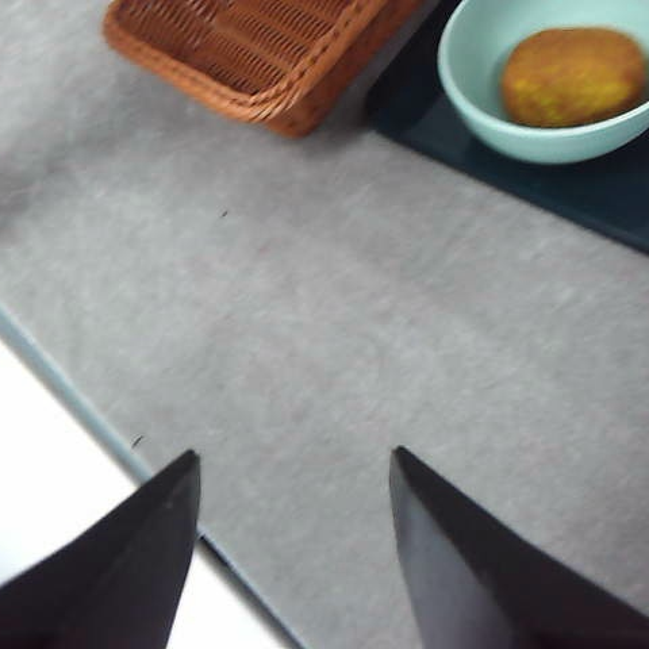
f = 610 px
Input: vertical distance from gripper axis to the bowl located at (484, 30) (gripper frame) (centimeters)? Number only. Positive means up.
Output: +10.0
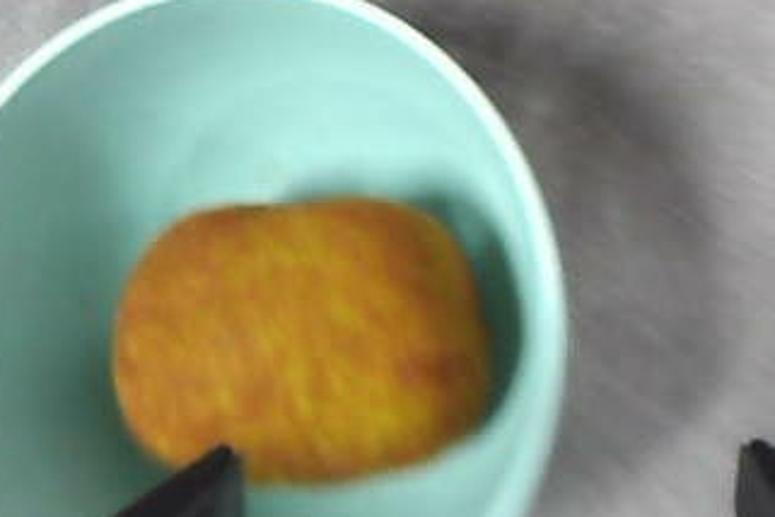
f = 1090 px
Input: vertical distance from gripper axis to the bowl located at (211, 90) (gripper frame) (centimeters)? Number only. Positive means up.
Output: +1.8
